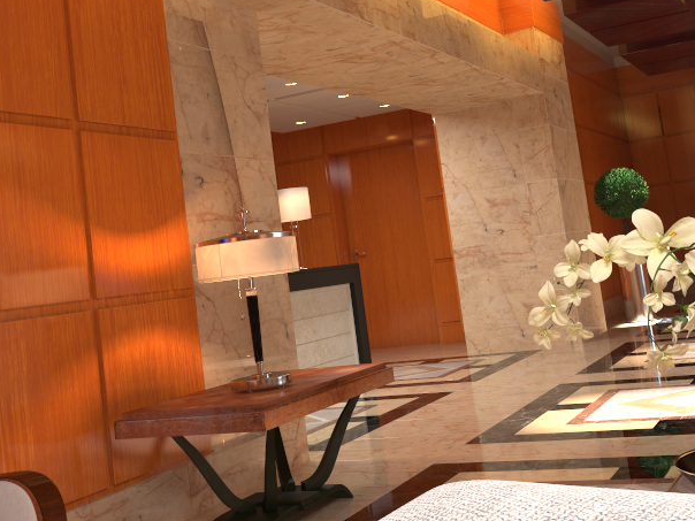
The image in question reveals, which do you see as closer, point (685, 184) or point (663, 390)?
point (663, 390)

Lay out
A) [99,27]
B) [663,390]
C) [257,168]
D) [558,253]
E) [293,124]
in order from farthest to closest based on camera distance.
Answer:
[293,124]
[558,253]
[663,390]
[257,168]
[99,27]

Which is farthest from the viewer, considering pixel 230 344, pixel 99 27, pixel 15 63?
pixel 230 344

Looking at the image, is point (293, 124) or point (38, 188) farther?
point (293, 124)

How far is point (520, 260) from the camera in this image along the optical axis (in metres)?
11.3

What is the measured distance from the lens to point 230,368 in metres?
5.50

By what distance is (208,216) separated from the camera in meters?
5.47

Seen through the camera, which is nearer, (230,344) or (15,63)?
(15,63)

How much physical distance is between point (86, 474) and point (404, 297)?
31.5ft

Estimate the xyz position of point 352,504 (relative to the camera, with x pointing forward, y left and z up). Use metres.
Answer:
(4.88, -0.02, -1.12)

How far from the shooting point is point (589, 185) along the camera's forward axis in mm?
14110

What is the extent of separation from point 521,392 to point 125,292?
4044 mm

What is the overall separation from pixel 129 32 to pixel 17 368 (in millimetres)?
1782

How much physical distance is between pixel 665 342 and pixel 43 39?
24.7 ft

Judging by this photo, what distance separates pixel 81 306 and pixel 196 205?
1104mm

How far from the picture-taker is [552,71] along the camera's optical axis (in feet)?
38.3

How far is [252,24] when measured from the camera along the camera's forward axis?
20.1 feet

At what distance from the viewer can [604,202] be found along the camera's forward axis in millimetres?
12959

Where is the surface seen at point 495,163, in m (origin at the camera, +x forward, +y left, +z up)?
(11.40, -1.66, 1.08)

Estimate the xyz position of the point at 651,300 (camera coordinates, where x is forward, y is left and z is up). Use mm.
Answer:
(1670, -492, -64)

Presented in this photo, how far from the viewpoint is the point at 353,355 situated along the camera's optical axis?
10.5 m

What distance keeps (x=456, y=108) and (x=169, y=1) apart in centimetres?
645

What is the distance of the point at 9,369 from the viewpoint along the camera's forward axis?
13.2 ft
